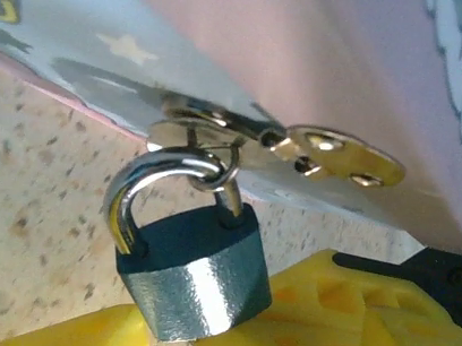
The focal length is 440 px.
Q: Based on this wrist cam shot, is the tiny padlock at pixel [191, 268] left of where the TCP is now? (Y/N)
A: Y
